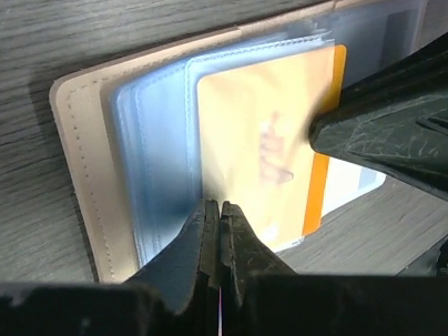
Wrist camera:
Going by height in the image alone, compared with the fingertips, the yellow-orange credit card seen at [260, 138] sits higher.
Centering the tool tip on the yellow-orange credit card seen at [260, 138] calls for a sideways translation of 14 mm right.
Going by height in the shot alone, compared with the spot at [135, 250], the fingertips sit higher.
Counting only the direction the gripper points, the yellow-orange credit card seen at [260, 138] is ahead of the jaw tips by 17 mm.
